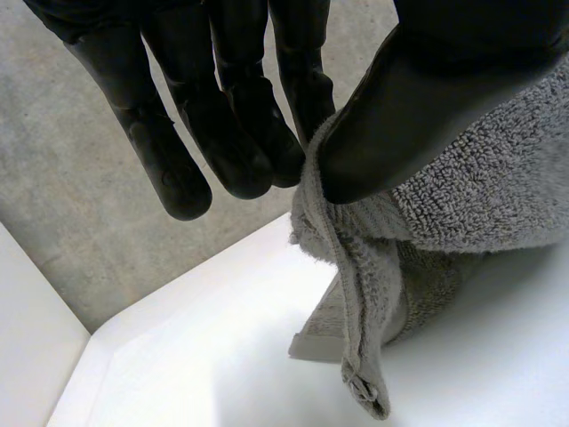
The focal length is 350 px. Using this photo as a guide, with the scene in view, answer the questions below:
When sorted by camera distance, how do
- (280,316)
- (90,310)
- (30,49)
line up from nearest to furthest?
1. (280,316)
2. (30,49)
3. (90,310)

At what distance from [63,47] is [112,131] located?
0.138 m

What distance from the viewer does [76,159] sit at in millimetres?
560

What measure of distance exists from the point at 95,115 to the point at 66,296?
0.307 metres

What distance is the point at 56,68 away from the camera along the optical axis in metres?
0.531

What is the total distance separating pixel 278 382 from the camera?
273 mm

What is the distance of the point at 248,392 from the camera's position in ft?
0.917

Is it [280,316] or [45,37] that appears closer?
[280,316]

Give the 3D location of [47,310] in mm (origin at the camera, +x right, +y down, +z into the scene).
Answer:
(-356, 140, 518)

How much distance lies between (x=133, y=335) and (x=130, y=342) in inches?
0.76

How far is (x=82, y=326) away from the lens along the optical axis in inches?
22.83

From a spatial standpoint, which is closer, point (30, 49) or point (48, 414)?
point (48, 414)

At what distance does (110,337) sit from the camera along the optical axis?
1.724 ft

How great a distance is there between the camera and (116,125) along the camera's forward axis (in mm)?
570

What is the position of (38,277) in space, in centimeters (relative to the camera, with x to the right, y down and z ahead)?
(-39.0, 9.6, 54.7)

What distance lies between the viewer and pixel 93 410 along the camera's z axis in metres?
0.362

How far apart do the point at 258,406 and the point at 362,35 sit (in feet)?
2.154

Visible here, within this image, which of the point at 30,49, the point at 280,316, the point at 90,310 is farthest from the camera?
the point at 90,310

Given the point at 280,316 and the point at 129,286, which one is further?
the point at 129,286

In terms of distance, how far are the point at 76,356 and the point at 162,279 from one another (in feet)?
0.566

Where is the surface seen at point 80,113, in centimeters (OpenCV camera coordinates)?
(-32.6, -16.4, 55.1)

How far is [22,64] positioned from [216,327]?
1.607 ft

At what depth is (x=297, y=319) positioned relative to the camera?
341mm
